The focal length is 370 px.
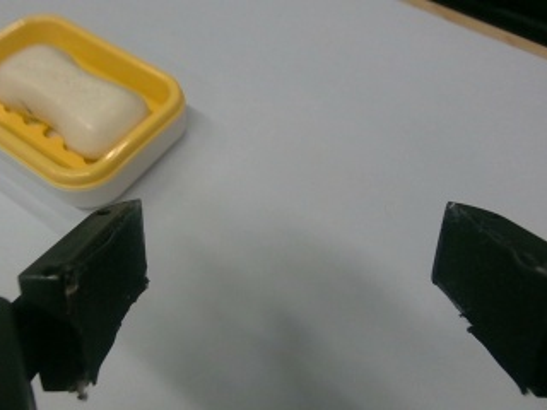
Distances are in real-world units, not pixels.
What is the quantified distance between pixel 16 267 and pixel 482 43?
40.7 cm

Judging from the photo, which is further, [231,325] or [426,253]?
[426,253]

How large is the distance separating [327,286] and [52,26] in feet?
0.791

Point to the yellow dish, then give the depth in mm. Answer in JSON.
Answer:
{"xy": [130, 140], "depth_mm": 192}

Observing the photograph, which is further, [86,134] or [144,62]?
[144,62]

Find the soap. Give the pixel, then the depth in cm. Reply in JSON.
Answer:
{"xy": [69, 87], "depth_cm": 19.8}

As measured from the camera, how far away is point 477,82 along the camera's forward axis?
0.319m

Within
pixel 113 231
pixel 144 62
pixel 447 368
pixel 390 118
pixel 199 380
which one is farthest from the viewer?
pixel 390 118

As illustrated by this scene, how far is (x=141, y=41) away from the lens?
0.289 m

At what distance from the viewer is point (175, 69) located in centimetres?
27.8

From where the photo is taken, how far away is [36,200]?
20.5 centimetres

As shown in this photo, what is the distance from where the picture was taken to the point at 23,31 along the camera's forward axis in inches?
9.00

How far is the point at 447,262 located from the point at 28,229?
205mm

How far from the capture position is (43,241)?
0.193 m

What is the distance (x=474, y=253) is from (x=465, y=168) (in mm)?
209

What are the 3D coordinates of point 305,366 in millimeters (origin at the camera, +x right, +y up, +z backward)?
(15, -79, -181)

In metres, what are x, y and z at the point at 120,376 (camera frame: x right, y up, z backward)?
(-0.071, -0.079, -0.166)

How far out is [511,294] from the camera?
0.072 m

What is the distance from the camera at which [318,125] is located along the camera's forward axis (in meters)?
0.267
